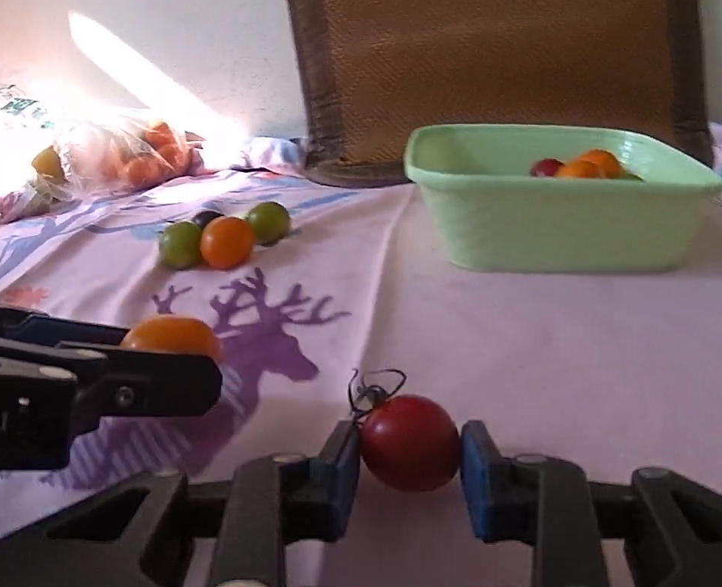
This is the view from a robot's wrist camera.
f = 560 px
At what distance from the camera does the red tomato seen at (410, 444) appear?
(1) 6.9 inches
(2) 4.8 inches
Answer: 2
What's the camera-distance offset of the point at (184, 105) beyond the point at (633, 390)?
(1) 22.4 inches
(2) 33.2 inches
(3) 15.1 inches
Answer: 3
Estimate how far the green basin seen at (563, 224) lies from the red tomato seen at (410, 444) in the physical scene.
(1) 7.0 inches
(2) 4.4 inches
Answer: 1
How far does the orange tomato seen at (172, 335) lie from the point of view of this shot?
(1) 6.5 inches
(2) 3.7 inches
(3) 11.3 inches
Answer: 1
What is the depth value of the green basin seen at (563, 224)?
(1) 10.3 inches
(2) 19.3 inches
Answer: 1
Which is closest to the camera between the point at (289, 112) and the point at (437, 140)?
(1) the point at (289, 112)
(2) the point at (437, 140)
Answer: 2
